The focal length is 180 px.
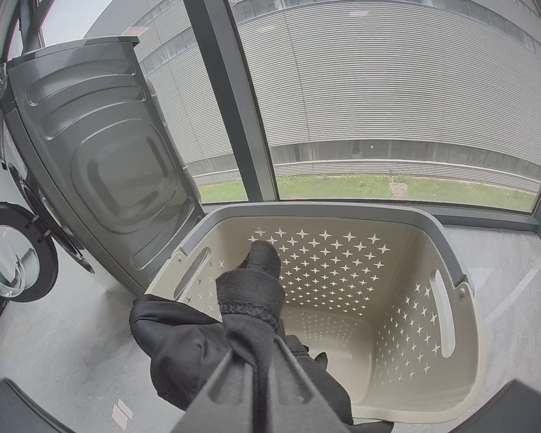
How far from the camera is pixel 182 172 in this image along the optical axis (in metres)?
0.550

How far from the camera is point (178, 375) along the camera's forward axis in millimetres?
125

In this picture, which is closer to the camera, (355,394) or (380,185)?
(355,394)

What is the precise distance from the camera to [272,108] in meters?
0.626

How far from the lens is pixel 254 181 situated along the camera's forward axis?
0.691m

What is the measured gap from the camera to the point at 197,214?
24.51 inches

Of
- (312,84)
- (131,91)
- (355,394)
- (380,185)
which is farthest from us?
(380,185)

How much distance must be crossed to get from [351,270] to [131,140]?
0.588 metres

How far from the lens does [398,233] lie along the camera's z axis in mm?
249

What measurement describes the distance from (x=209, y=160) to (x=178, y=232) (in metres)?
0.431

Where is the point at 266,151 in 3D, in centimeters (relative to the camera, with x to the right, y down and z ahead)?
(-1.5, -26.5, 73.2)

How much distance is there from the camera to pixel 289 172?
0.778m

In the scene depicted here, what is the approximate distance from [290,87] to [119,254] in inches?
27.97

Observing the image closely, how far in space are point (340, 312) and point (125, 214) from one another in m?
0.598

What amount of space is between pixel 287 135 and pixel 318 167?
173 mm

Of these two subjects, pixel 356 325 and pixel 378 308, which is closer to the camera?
pixel 378 308

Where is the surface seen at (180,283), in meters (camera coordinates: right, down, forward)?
(-0.143, 0.106, 0.261)

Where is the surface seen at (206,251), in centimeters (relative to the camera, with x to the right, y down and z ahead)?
(-11.6, 6.3, 32.0)

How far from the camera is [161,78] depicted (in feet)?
2.012

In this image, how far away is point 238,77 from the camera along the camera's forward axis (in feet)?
1.717

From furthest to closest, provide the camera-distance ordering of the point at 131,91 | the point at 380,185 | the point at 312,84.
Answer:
the point at 380,185 > the point at 312,84 > the point at 131,91

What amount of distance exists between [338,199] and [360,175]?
0.148 metres

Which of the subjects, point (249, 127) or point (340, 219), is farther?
point (249, 127)
